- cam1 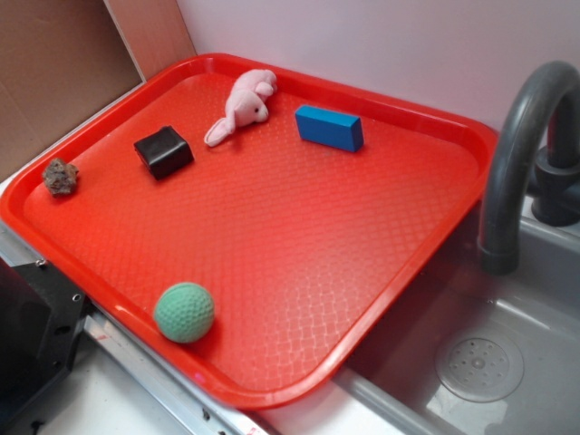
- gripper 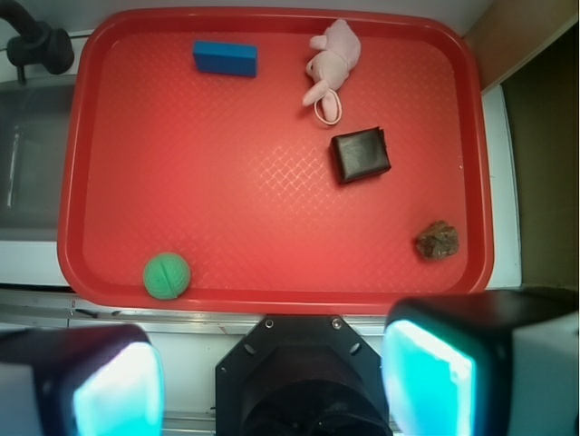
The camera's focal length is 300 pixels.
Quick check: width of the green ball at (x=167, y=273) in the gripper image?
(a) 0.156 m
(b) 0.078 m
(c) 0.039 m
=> c
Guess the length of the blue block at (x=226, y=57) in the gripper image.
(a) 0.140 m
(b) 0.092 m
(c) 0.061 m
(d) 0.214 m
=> c
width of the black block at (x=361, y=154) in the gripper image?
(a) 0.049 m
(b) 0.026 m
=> a
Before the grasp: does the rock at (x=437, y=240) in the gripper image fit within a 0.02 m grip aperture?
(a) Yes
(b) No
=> b
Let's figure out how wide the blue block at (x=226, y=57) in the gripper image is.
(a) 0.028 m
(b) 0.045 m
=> a
